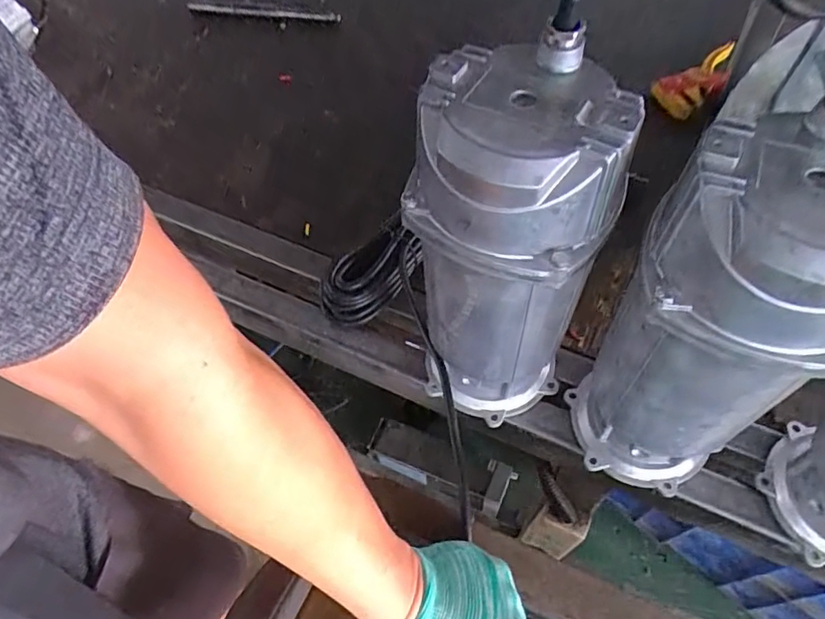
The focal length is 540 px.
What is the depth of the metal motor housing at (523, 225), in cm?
41.5
